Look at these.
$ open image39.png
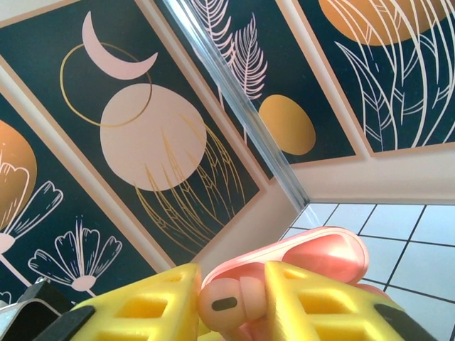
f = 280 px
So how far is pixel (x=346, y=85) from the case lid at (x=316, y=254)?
~53.5 cm.

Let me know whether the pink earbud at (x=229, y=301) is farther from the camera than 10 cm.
No.

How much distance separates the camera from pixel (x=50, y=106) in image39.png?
~55.2 cm.

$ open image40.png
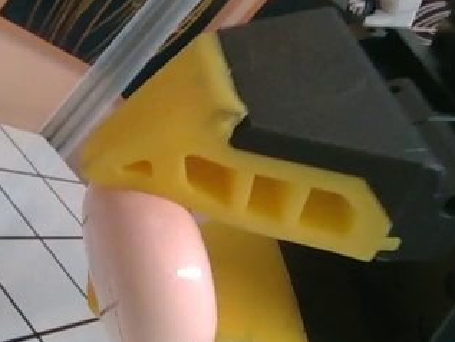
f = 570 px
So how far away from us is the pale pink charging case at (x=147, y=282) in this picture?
~10.9 cm.

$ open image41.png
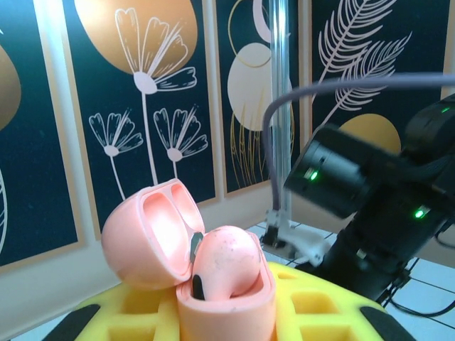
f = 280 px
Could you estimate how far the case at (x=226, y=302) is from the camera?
~5.5 cm.

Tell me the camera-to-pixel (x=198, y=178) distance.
~72.1 cm.

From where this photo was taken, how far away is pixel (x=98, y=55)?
~52.5 cm.

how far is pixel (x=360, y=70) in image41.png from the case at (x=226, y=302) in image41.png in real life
~78.8 cm.

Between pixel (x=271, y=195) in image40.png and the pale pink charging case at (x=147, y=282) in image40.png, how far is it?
~3.0 cm.

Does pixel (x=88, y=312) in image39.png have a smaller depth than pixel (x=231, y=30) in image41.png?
Yes.

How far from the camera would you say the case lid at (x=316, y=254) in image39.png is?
~9.7 cm.

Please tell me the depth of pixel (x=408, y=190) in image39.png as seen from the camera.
~59.8 cm.

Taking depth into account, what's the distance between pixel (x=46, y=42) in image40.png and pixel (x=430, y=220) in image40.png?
~66.9 cm.

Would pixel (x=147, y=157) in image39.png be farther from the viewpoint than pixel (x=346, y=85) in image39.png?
Yes.

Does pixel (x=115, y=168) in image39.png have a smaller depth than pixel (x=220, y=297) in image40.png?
No.

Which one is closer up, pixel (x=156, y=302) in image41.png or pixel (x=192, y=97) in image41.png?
Pixel (x=156, y=302) in image41.png.

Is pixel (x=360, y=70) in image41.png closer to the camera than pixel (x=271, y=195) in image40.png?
No.

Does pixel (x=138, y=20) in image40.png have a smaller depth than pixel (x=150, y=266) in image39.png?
No.

